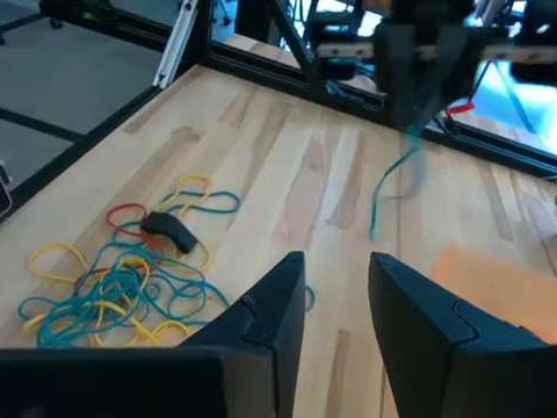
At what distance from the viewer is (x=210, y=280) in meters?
0.354

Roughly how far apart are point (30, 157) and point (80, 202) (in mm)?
1423

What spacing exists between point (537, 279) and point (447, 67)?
9.43 inches

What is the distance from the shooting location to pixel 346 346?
331 mm

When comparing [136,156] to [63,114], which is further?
[63,114]

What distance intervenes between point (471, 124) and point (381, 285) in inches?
28.26

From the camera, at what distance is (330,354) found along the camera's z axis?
1.057 ft

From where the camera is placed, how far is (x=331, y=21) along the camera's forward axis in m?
0.282

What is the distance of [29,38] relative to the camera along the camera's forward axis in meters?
2.247

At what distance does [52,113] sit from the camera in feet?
5.879

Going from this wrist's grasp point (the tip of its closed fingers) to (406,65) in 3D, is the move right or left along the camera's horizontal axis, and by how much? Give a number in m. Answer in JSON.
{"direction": "right", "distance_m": 0.069}

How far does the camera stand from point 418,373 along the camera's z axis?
0.237 ft

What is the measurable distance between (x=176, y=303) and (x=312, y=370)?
5.01 inches

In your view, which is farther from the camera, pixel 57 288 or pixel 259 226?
pixel 259 226

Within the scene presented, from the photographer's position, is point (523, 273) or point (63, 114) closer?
point (523, 273)

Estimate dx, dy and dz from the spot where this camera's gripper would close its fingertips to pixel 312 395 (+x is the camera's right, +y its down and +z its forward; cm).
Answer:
(0.8, 12.8, 18.8)

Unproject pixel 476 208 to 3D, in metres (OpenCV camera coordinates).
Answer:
(0.284, -0.001, 0.521)

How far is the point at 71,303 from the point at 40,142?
1.613 metres

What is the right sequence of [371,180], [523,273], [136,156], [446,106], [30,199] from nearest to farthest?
[446,106] < [523,273] < [30,199] < [136,156] < [371,180]

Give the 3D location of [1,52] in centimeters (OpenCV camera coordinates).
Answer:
(-144.6, -81.9, 208.3)

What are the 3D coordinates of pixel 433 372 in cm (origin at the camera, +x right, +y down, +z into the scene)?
(2.8, 2.9, 6.6)

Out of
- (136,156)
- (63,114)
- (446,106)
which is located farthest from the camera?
(63,114)

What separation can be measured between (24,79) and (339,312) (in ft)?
7.171

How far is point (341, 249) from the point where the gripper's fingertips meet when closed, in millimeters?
311

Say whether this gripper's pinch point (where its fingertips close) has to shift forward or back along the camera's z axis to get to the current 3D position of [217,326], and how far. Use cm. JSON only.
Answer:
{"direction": "back", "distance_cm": 4.3}

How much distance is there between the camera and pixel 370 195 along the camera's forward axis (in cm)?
49.5

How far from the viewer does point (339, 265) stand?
0.397 metres
